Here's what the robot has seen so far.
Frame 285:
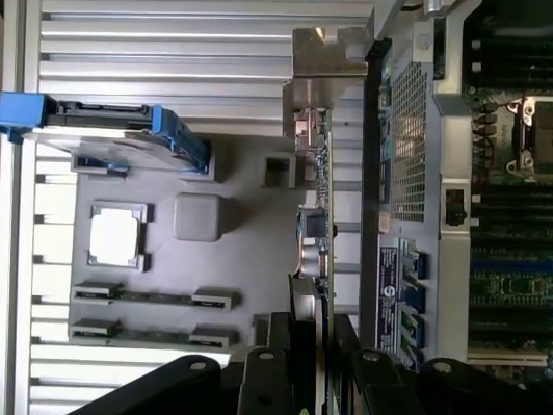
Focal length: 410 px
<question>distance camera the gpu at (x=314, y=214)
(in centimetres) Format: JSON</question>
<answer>{"result_cm": 15.1}</answer>
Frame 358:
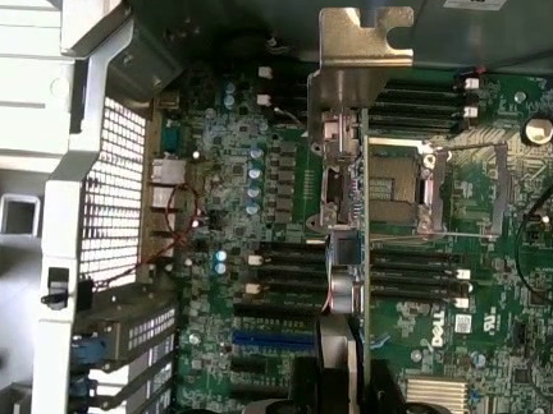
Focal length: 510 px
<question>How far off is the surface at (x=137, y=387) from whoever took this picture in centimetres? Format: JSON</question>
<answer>{"result_cm": 30.6}</answer>
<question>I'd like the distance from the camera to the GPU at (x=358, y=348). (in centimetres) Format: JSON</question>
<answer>{"result_cm": 14.0}</answer>
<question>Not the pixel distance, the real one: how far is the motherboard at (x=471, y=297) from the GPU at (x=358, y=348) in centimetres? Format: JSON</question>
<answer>{"result_cm": 24.5}</answer>
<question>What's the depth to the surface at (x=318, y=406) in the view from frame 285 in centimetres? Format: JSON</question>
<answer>{"result_cm": 13.2}</answer>
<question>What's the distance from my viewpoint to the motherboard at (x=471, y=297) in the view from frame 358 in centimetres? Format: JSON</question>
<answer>{"result_cm": 35.3}</answer>
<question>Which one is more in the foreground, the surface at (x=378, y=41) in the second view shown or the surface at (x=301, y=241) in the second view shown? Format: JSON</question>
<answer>{"result": "surface at (x=378, y=41) in the second view shown"}</answer>
